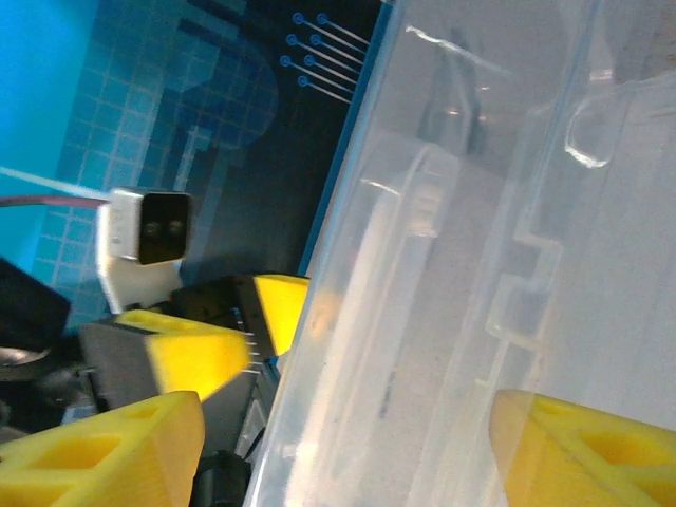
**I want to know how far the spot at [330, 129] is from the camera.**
75.8 cm.

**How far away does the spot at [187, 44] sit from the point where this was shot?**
64.6 cm.

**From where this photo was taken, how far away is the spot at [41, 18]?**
57.6 cm.

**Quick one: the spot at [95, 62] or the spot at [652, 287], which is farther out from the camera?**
The spot at [95, 62].

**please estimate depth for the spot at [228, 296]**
29.1 cm.

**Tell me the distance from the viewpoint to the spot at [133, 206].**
22.1 cm.

